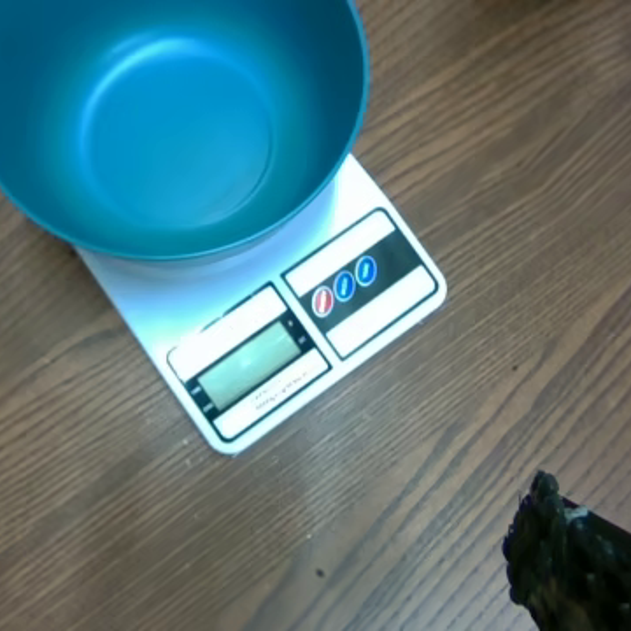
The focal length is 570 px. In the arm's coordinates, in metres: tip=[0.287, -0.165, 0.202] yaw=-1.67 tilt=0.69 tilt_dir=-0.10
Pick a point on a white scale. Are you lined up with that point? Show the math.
White scale: pixel (256, 323)
Spot straight below the gripper: (248, 473)
Offset right in the picture: about 0.004 m
Offset up in the picture: about 0.076 m
Picture right, in the arm's axes = (cos(yaw), sin(yaw)) = (cos(-1.67), sin(-1.67)) = (-0.099, -0.995)
Picture up, in the arm's axes = (-sin(yaw), cos(yaw)) = (0.995, -0.099)
Move = offset right * picture right + offset up * picture up = 0.004 * (-0.099, -0.995) + 0.076 * (0.995, -0.099) = (0.075, -0.012) m
Goal = tip + move = (0.287, -0.165) + (0.075, -0.012) = (0.362, -0.177) m
Length of the move = sqrt(0.075^2 + (-0.012)^2) = 0.076 m
Lined up (within 0.02 m)? 0.076 >= 0.02, so no
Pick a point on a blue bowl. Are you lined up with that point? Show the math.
Blue bowl: pixel (167, 111)
Spot straight below the gripper: (248, 473)
Offset right in the picture: about -0.045 m
Offset up in the picture: about 0.183 m
Picture right, in the arm's axes = (cos(yaw), sin(yaw)) = (cos(-1.67), sin(-1.67)) = (-0.099, -0.995)
Picture up, in the arm's axes = (-sin(yaw), cos(yaw)) = (0.995, -0.099)
Move = offset right * picture right + offset up * picture up = -0.045 * (-0.099, -0.995) + 0.183 * (0.995, -0.099) = (0.187, 0.027) m
Goal = tip + move = (0.287, -0.165) + (0.187, 0.027) = (0.474, -0.138) m
Length of the move = sqrt(0.187^2 + 0.027^2) = 0.189 m
Lined up (within 0.02 m)? 0.189 >= 0.02, so no
